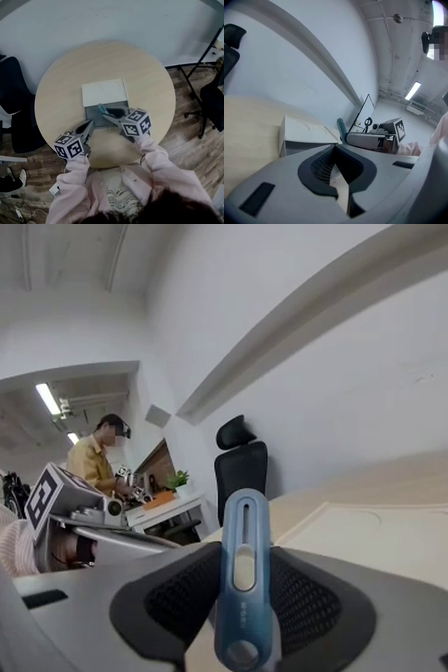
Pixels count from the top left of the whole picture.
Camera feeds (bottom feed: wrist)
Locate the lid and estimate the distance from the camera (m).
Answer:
(402,544), 0.129 m

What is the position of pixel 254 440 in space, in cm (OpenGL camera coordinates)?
(19.2, 4.9, -112.2)

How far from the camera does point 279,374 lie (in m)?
0.870

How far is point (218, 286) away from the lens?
83.8 centimetres

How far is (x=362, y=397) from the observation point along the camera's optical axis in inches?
22.92

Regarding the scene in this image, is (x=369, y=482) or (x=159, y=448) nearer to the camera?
(x=369, y=482)

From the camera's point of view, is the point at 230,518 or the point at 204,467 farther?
the point at 204,467

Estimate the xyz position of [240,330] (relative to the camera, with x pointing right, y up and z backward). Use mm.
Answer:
(70, 575, -806)

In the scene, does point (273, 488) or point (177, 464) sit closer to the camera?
point (273, 488)

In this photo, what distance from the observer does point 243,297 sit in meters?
0.729

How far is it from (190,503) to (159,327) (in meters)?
1.626

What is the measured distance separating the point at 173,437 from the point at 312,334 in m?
1.431

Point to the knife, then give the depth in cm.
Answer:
[243, 585], 9.2 cm

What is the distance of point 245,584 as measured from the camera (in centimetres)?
9.3

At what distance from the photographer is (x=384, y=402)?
0.519 meters

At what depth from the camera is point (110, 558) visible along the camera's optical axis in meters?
0.117

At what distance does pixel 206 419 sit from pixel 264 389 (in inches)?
26.53

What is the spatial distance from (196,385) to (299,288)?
87.2 centimetres

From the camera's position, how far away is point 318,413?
2.472 feet
